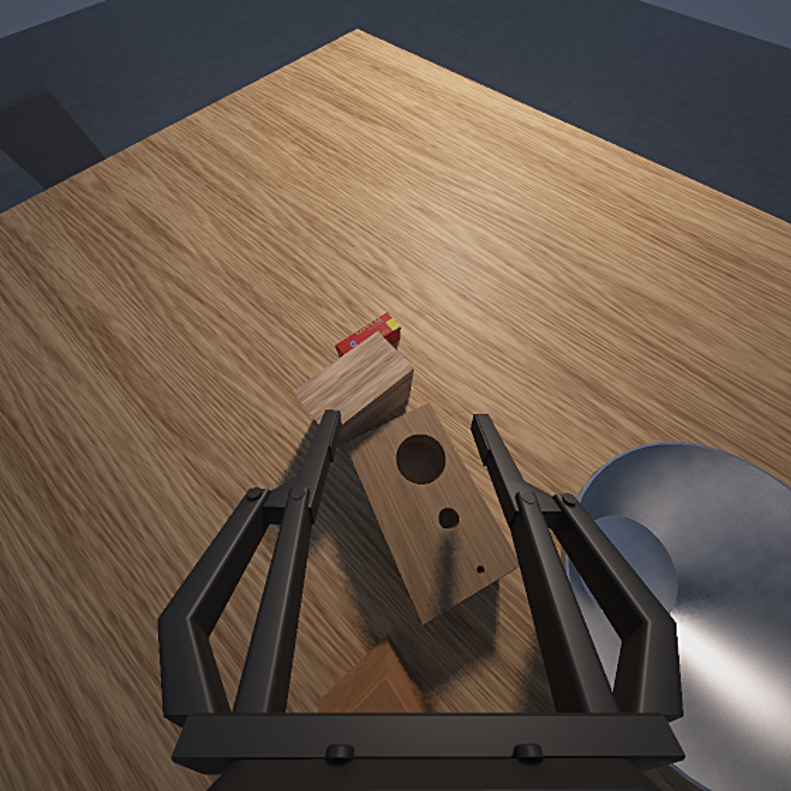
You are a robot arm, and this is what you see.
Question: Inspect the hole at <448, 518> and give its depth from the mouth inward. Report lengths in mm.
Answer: 13

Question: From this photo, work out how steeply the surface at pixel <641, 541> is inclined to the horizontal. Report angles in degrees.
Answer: 0

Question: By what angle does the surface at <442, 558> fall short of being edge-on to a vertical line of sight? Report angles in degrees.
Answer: 90

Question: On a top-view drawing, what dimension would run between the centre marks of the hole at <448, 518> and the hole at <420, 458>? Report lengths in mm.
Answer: 39

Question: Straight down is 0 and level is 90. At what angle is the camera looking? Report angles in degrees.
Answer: 21

